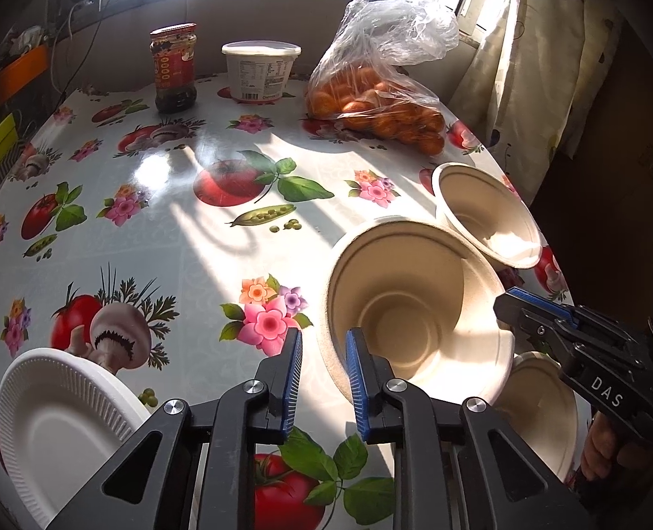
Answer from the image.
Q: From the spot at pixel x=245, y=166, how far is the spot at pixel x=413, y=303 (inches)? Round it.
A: About 8 inches
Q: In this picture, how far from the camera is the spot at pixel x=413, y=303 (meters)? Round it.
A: About 0.18 meters
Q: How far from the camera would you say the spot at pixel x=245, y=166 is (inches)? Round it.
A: About 9 inches
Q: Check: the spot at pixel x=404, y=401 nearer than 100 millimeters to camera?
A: Yes
